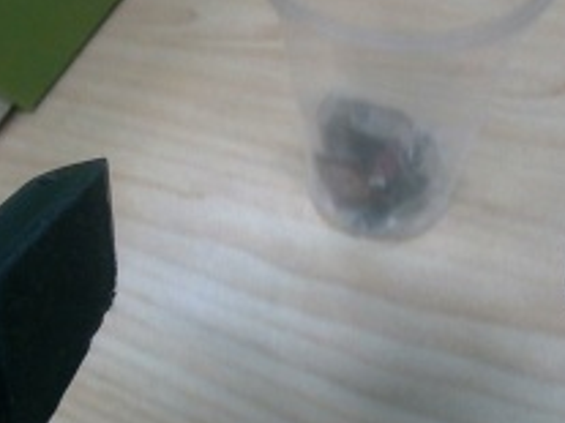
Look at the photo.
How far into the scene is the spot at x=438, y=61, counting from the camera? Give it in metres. It's roughly 0.121 metres from the lens.
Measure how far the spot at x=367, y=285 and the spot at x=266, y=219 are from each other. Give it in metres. My estimate is 0.042 metres.
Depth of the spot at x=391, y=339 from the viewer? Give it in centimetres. 17.9 centimetres, roughly.
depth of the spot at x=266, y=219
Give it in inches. The spot at x=266, y=219 sits about 8.1 inches away.
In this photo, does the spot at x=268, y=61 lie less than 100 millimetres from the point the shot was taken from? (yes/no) No
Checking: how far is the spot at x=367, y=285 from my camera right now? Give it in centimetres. 19.0 centimetres.
